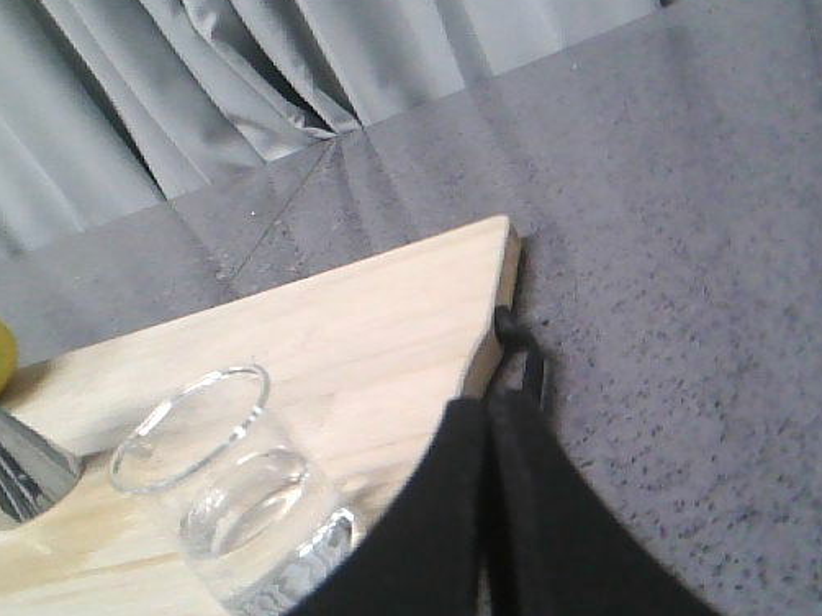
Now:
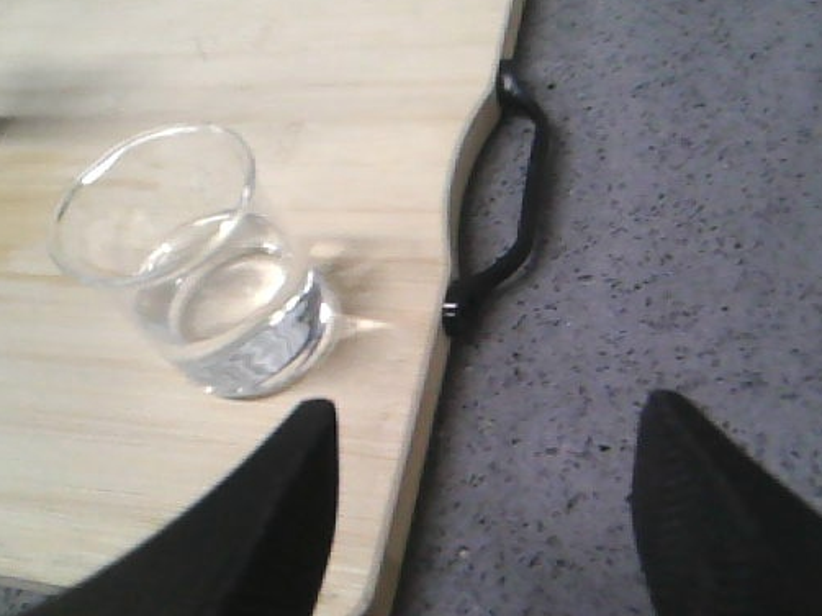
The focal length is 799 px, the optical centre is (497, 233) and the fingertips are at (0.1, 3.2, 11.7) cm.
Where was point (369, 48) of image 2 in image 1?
[389, 325]
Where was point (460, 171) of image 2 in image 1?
[467, 396]
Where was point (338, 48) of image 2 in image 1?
[364, 332]
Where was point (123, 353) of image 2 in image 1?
[180, 613]
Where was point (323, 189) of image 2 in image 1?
[351, 438]
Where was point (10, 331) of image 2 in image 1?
out of view
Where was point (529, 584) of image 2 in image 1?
out of view
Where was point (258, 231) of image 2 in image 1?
[287, 465]
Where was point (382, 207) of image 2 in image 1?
[400, 439]
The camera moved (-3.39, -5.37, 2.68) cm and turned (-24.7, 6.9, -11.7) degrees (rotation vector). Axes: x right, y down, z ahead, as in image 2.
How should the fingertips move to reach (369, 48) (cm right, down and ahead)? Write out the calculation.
In image 1: (389, 325)
Lens distortion: small
Without the rotation = (389, 325) rotated by (24.7, -6.9, 11.7) degrees = (299, -66)
Disparity in y = -66 − 48 = -114 px
Pixels from centre = -66 − 233 = -299 px
Depth = (focal length × move down − pixels from centre × move ahead) / disparity = (799 × (-5.37) − (-299) × 2.68) / (-114) = (-4290.63 − (-801.32)) / (-114) = -3489.31 / (-114) = 30.6 cm
Right of the camera = (x − centre x) × depth / focal length = (369 − 497) × 30.6 / 799 = -4.9 cm
Down from the camera = (y − centre y) × depth / focal length = (48 − 233) × 30.6 / 799 = -7.1 cm
Offset = (right, down, depth) − fingertips = (-4.9, -7.1, 30.6) − (0.1, 3.2, 11.7) = (-5.0, -10.3, 18.9) cm
Between the fingers? no
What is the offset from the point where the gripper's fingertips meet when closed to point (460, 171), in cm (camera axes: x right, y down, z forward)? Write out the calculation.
In image 1: (467, 396)
Lens distortion: small
Without the rotation = (467, 396) rotated by (24.7, -6.9, 11.7) degrees = (371, 28)
Disparity in y = 28 − 171 = -143 px
Pixels from centre = 28 − 233 = -205 px
Depth = (focal length × move down − pixels from centre × move ahead) / disparity = (799 × (-5.37) − (-205) × 2.68) / (-143) = (-4290.63 − (-549.4)) / (-143) = -3741.23 / (-143) = 26.2 cm
Right of the camera = (x − centre x) × depth / focal length = (460 − 497) × 26.2 / 799 = -1.2 cm
Down from the camera = (y − centre y) × depth / focal length = (171 − 233) × 26.2 / 799 = -2.0 cm
Offset = (right, down, depth) − fingertips = (-1.2, -2.0, 26.2) − (0.1, 3.2, 11.7) = (-1.3, -5.2, 14.5) cm
Between the fingers? no
